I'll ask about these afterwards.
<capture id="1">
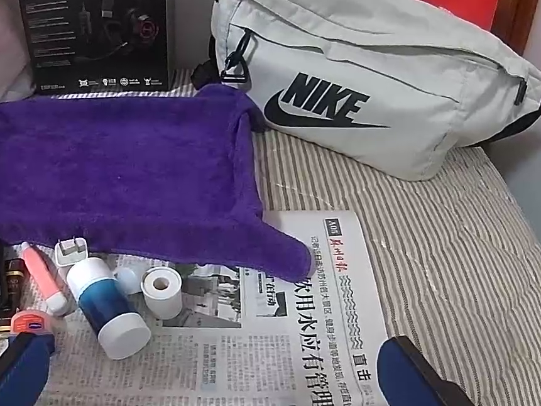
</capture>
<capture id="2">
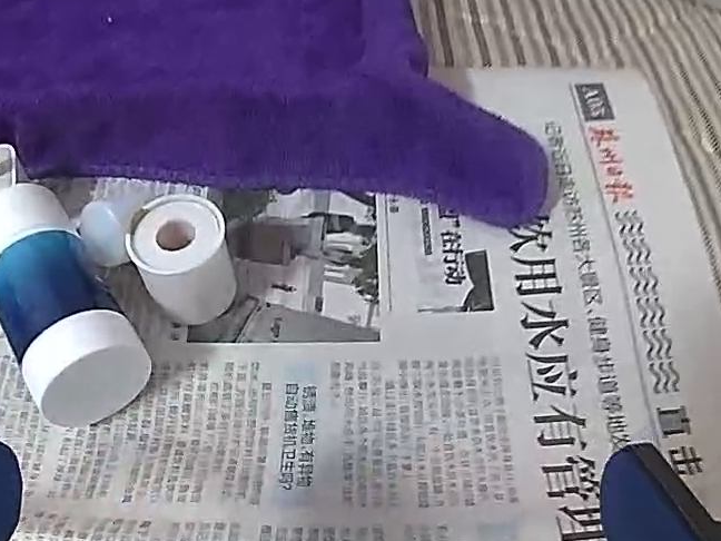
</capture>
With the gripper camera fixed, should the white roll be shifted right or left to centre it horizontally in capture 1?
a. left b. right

b. right

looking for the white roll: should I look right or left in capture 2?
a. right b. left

b. left

